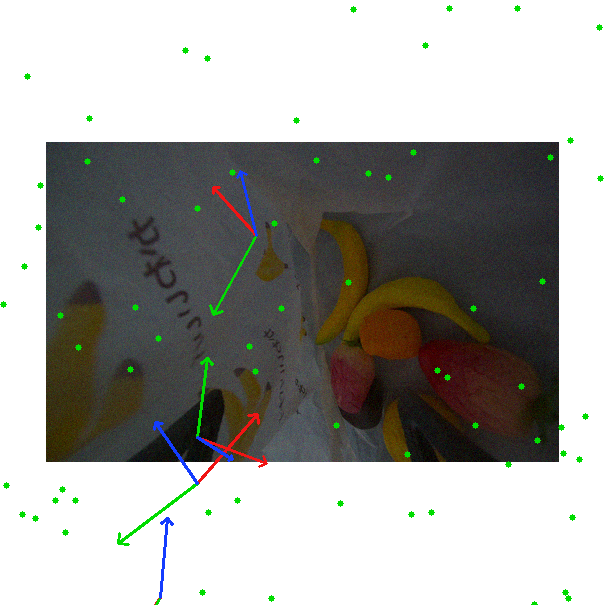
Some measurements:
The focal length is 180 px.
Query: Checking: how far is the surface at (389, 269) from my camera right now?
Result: 20.6 centimeters
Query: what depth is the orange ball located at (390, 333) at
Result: 17.4 centimeters
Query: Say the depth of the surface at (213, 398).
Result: 8.5 centimeters
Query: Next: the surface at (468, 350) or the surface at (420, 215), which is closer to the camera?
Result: The surface at (468, 350)
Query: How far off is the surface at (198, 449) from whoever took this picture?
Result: 7.5 centimeters
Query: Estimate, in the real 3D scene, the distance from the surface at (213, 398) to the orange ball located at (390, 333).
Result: 15.3 centimeters
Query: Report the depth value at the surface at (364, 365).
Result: 20.1 centimeters
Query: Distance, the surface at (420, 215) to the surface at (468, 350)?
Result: 11.8 centimeters
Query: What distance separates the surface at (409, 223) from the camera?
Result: 18.1 centimeters
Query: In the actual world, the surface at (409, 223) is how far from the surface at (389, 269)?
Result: 4.7 centimeters
